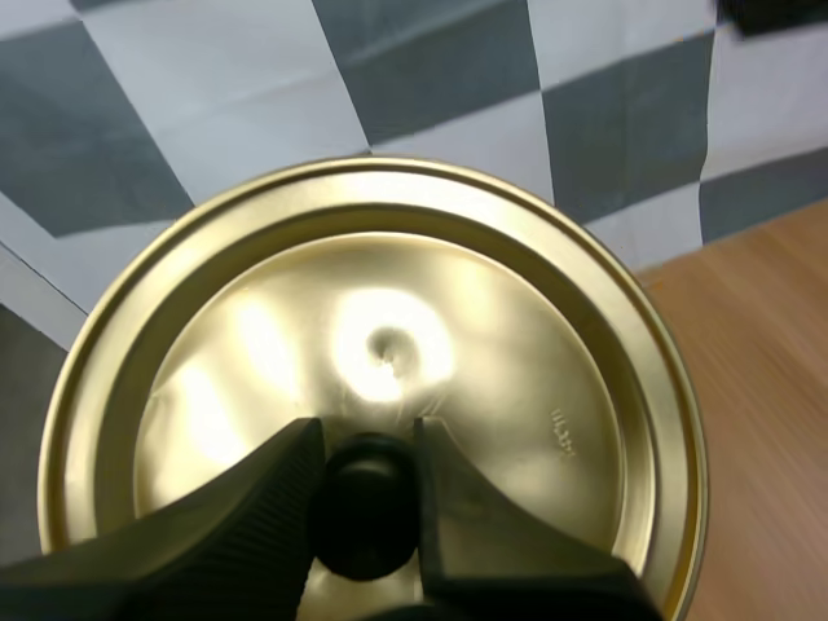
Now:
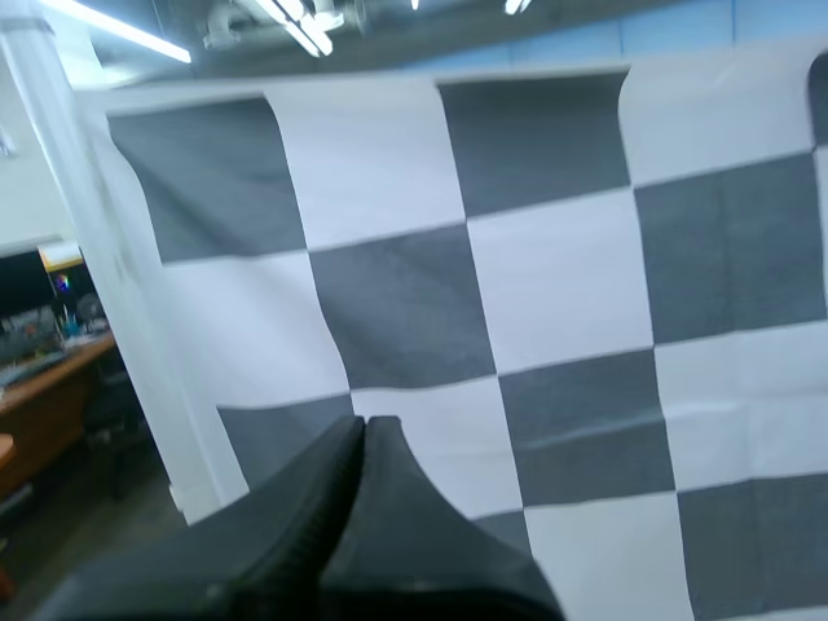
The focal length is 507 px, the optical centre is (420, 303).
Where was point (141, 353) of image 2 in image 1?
out of view
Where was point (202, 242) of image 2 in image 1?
out of view
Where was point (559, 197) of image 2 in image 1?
out of view
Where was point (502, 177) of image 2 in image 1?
out of view
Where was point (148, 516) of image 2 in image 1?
hidden
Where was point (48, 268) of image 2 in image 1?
out of view
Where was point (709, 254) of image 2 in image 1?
out of view
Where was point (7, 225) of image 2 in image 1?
out of view
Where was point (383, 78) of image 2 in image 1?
out of view
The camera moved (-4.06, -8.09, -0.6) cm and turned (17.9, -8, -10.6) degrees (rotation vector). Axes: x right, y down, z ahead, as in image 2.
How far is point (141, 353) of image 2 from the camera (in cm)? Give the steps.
Same point in image 1: out of view, so can't triangulate
Depth by eye: about 52.5 cm
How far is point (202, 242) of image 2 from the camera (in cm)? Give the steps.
Same point in image 1: out of view, so can't triangulate
Depth by eye: about 52.0 cm
